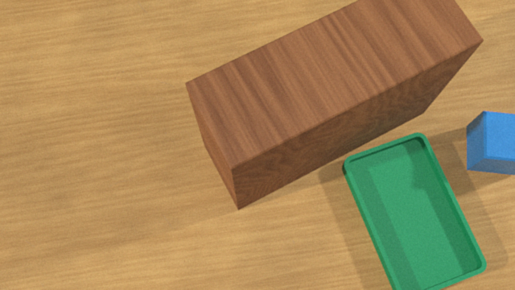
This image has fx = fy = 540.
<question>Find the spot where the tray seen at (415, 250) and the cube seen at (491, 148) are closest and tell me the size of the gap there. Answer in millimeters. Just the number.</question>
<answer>20</answer>
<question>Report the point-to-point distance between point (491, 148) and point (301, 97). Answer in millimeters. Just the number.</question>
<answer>153</answer>
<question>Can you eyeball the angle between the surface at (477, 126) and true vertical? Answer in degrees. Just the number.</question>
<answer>0</answer>
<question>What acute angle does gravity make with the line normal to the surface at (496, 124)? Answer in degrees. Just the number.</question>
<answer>0</answer>
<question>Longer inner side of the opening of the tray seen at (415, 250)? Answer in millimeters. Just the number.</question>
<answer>97</answer>
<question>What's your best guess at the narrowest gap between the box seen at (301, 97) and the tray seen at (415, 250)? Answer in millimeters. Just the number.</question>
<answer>4</answer>
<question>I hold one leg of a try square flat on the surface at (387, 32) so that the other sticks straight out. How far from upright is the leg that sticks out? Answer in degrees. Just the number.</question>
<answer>0</answer>
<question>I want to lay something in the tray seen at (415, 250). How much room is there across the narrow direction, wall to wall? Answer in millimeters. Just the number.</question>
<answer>57</answer>
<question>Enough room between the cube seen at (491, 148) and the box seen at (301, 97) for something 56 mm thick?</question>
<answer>no</answer>
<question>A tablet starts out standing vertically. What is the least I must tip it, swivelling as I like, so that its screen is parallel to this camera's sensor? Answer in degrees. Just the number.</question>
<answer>73</answer>
